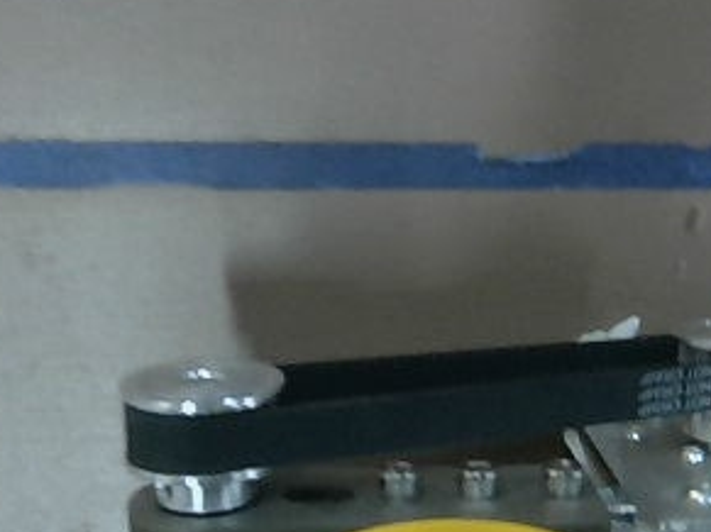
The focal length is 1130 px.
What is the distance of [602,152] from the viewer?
0.246m

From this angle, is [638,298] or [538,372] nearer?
[538,372]

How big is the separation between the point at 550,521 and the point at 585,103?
96 millimetres

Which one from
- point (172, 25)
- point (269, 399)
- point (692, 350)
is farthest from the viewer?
point (172, 25)

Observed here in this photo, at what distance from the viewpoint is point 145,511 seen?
0.627ft

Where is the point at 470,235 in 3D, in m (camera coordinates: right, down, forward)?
(0.025, -0.006, 0.249)

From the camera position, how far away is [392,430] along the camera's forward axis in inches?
7.47

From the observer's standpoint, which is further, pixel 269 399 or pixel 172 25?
pixel 172 25

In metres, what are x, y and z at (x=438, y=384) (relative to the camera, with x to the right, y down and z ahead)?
(0.014, 0.021, 0.196)

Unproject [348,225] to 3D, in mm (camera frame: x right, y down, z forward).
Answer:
(-2, -9, 247)

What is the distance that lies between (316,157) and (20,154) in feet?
0.204

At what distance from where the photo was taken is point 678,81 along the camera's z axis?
0.243 meters

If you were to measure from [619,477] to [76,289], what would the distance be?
0.122 meters

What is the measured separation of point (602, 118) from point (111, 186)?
10.5 centimetres

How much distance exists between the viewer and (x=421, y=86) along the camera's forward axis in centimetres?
24.2

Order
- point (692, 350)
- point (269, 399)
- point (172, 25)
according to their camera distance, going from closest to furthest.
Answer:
point (269, 399)
point (692, 350)
point (172, 25)

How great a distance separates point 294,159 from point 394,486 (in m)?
0.082

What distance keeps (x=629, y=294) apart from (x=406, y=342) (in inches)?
1.98

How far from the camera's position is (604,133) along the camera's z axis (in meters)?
0.245

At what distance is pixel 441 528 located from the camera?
0.163m

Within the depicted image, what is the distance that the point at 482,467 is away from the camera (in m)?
0.197

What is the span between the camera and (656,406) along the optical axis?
0.206 m

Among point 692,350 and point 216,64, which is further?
point 216,64
